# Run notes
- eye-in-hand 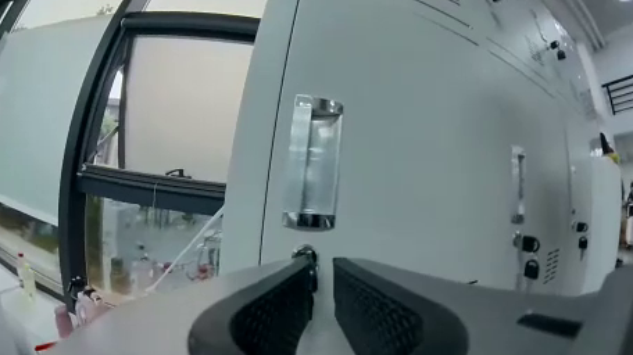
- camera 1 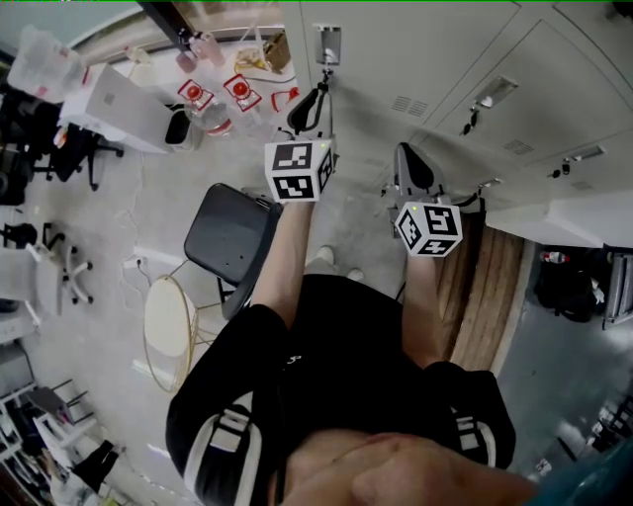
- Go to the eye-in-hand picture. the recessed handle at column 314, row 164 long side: 11.0 cm
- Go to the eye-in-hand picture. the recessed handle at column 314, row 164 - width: 4.3 cm
